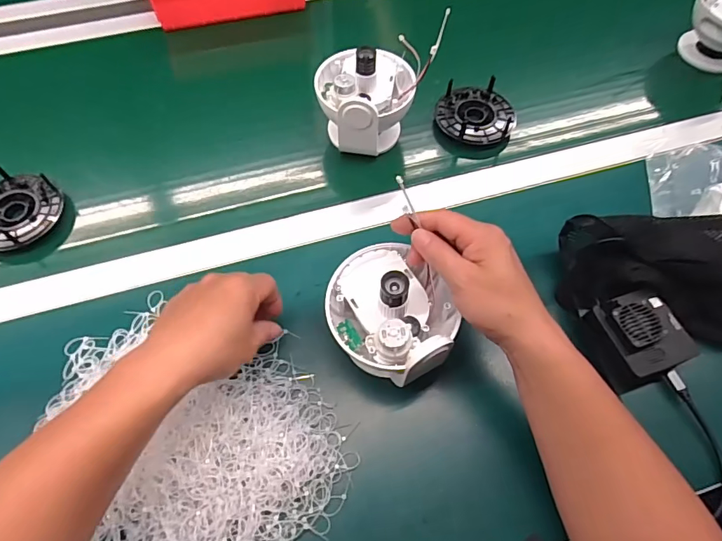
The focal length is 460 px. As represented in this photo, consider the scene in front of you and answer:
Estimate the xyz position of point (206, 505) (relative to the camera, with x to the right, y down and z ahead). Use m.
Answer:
(-0.126, 0.192, 0.373)

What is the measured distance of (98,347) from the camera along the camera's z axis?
453 mm

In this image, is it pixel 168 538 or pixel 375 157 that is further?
pixel 375 157

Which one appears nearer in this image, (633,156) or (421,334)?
(421,334)

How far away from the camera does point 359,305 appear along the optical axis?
0.411 m

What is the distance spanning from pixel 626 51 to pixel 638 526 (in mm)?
667

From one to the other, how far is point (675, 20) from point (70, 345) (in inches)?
34.86

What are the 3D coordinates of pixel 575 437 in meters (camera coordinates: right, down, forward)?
(0.161, 0.125, 0.343)

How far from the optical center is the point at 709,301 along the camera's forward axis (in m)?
0.458

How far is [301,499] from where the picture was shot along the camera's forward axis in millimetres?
390

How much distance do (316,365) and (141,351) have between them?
171mm

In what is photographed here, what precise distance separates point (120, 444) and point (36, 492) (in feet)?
0.158

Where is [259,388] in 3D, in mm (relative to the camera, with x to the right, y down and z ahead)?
(-94, 110, 427)

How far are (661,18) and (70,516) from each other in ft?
2.938

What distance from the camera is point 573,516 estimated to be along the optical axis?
0.354m

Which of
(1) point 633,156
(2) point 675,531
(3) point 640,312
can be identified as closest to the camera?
(2) point 675,531

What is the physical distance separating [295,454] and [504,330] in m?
0.206

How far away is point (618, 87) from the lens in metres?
0.706

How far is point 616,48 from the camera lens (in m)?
0.703

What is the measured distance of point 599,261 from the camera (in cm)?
45.6

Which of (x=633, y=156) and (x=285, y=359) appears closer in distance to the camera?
(x=285, y=359)

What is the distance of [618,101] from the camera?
2.333 feet

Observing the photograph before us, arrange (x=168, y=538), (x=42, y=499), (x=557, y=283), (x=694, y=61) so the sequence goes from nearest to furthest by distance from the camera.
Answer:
(x=42, y=499), (x=168, y=538), (x=557, y=283), (x=694, y=61)
